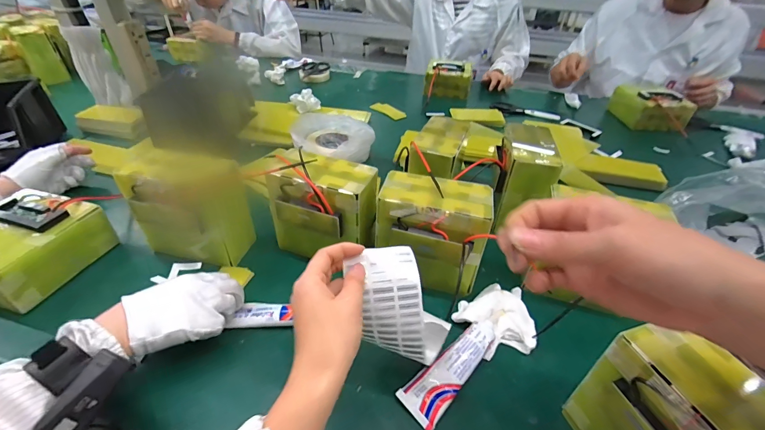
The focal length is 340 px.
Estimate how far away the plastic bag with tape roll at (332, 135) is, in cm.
77.3
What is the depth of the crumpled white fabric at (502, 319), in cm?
43.9
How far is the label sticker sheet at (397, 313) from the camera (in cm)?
34.4
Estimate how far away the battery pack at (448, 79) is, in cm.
106.7
